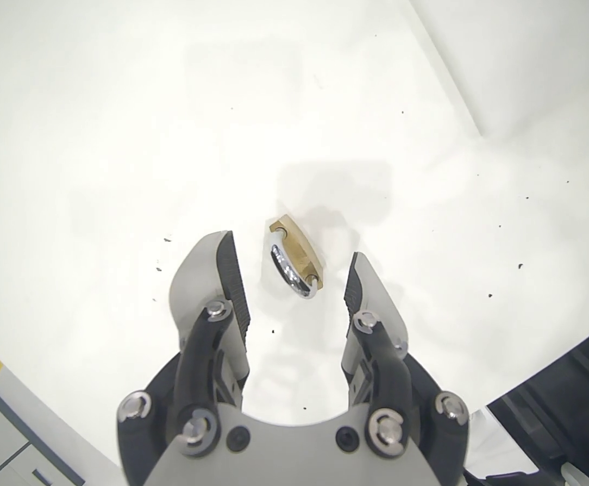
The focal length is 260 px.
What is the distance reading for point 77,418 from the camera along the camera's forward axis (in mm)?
231

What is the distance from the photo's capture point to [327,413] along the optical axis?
201 millimetres

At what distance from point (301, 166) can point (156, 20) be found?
0.393 ft

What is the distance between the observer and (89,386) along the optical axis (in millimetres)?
219

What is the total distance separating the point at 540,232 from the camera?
155 millimetres

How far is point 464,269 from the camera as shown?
0.541 ft

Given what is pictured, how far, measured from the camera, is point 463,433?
0.199 feet

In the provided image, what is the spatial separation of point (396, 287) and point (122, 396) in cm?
25.1

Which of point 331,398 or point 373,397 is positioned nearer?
point 373,397

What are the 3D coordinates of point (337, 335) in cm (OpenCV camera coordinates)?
(3.1, 6.7, 18.4)

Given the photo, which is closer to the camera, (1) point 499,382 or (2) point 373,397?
(2) point 373,397

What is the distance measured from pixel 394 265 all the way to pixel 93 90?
224mm

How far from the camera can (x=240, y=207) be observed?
0.170 m

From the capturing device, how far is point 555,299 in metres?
0.163

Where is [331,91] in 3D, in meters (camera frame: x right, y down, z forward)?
(0.021, -0.086, 0.150)

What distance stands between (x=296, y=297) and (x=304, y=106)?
12.0 centimetres

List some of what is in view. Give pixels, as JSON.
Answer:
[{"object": "small brass padlock", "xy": [299, 251]}]

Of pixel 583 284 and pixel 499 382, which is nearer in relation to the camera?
pixel 583 284
